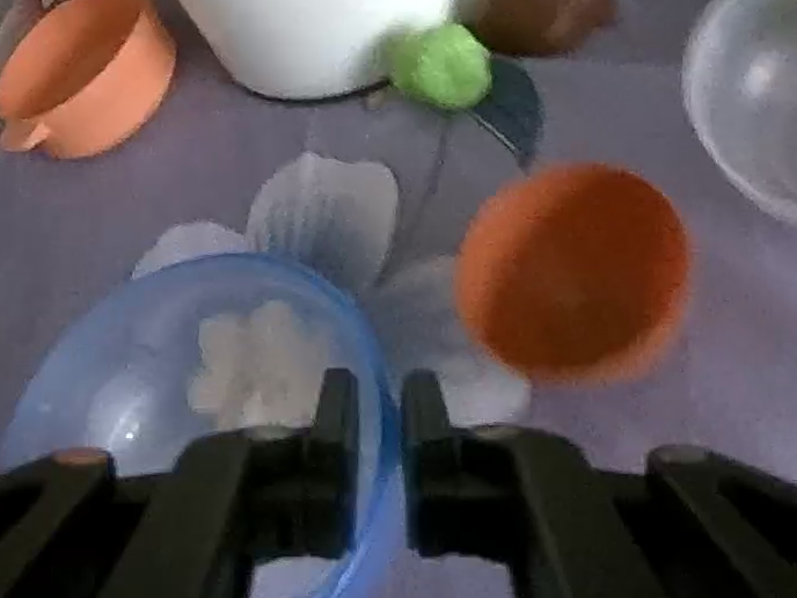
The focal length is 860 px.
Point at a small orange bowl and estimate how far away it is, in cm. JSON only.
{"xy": [569, 261], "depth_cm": 25.1}
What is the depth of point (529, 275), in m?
0.25
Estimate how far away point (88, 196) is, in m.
0.38
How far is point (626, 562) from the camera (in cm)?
6.5
